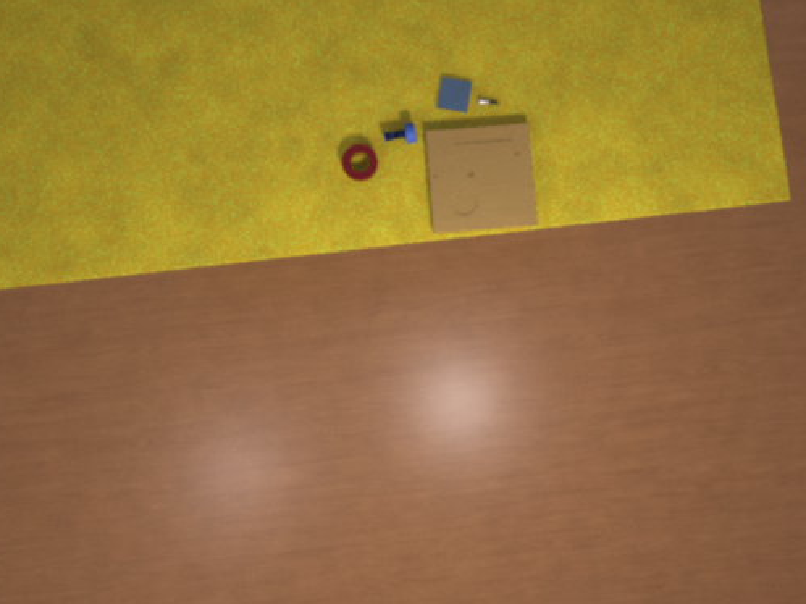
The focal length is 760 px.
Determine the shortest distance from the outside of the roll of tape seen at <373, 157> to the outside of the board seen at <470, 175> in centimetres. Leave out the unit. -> 7.6
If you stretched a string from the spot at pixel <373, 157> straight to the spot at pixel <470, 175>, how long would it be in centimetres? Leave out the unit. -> 15.0
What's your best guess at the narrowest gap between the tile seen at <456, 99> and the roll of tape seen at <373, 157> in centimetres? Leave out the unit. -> 12.0
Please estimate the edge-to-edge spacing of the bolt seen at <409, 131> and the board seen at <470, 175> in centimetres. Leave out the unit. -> 1.5
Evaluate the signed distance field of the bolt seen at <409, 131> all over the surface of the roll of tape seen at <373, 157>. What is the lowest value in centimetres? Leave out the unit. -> 2.3
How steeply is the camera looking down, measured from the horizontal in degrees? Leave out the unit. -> 89
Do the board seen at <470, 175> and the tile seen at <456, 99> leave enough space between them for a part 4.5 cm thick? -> No
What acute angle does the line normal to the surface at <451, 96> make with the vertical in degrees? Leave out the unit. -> 0
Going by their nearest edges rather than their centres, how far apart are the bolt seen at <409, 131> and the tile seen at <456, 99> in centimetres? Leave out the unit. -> 4.6
